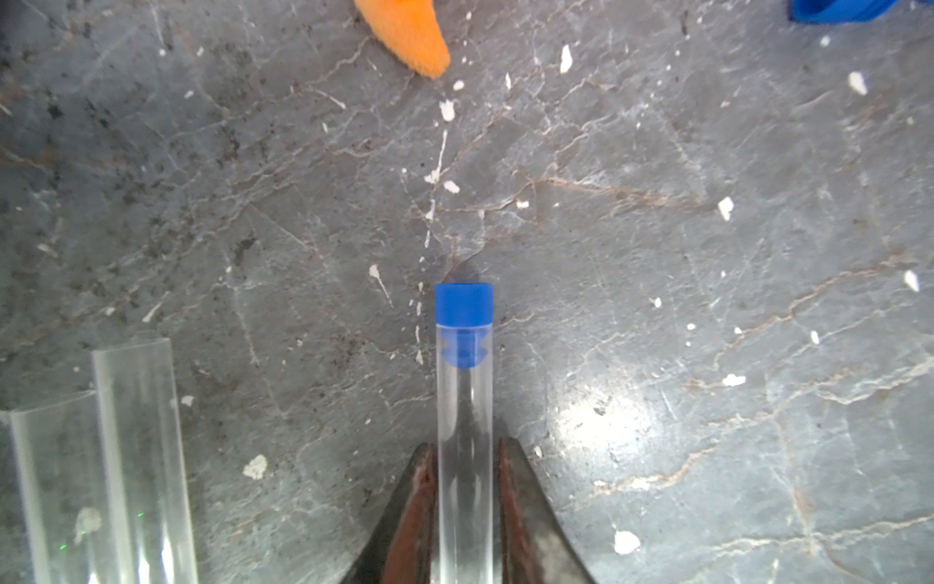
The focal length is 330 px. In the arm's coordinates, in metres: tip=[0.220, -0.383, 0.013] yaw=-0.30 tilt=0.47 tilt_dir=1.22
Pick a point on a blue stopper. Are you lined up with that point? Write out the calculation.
Blue stopper: at (475, 315)
Spot straight below the gripper: (467, 463)
Offset right in the picture ≈ 0.002 m
Offset up in the picture ≈ 0.041 m
Picture right, in the arm's axes = (cos(yaw), sin(yaw)) = (cos(-0.30), sin(-0.30)) = (0.955, -0.296)
Picture up, in the arm's axes = (-sin(yaw), cos(yaw)) = (0.296, 0.955)
Move = offset right × picture right + offset up × picture up = 0.002 × (0.955, -0.296) + 0.041 × (0.296, 0.955) = (0.014, 0.039) m
Target = tip + move = (0.220, -0.383) + (0.014, 0.039) = (0.234, -0.344) m
Distance to move = √(0.014² + 0.039²) = 0.041 m
Lined up (within 0.02 m)? 0.041 ≥ 0.02, so no
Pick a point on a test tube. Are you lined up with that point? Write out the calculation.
Test tube: at (468, 410)
Spot straight below the gripper: (467, 463)
Offset right in the picture ≈ 0.000 m
Offset up in the picture ≈ 0.017 m
Picture right, in the arm's axes = (cos(yaw), sin(yaw)) = (cos(-0.30), sin(-0.30)) = (0.955, -0.296)
Picture up, in the arm's axes = (-sin(yaw), cos(yaw)) = (0.296, 0.955)
Move = offset right × picture right + offset up × picture up = 0.000 × (0.955, -0.296) + 0.017 × (0.296, 0.955) = (0.005, 0.016) m
Target = tip + move = (0.220, -0.383) + (0.005, 0.016) = (0.225, -0.367) m
Distance to move = √(0.005² + 0.016²) = 0.017 m
Lined up (within 0.02 m)? 0.017 < 0.02, so yes
